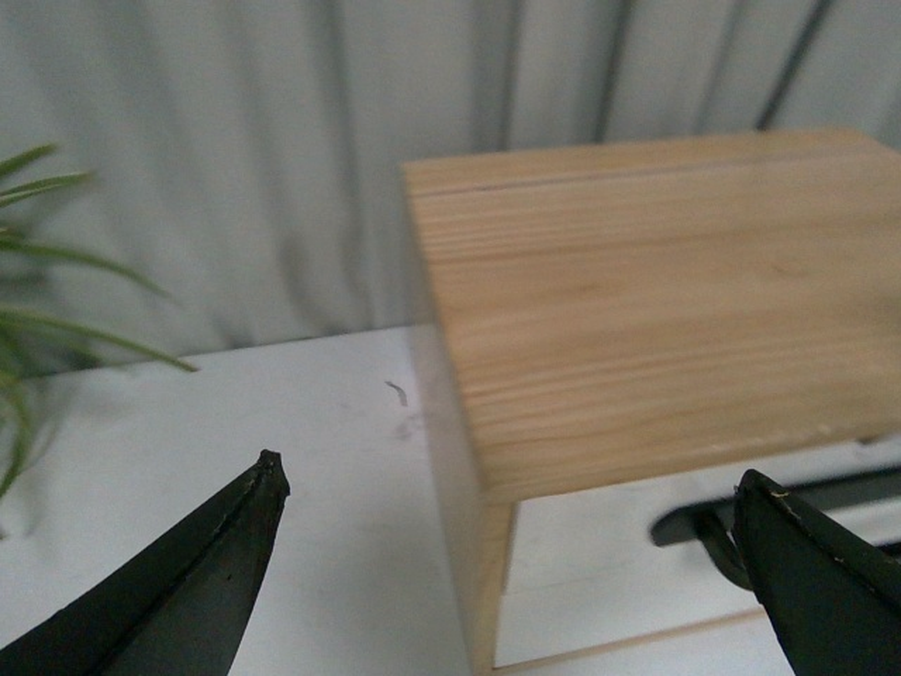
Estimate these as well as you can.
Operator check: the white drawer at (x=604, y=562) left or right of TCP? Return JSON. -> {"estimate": "right"}
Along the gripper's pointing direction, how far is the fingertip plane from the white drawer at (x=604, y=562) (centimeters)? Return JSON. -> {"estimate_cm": 9.0}
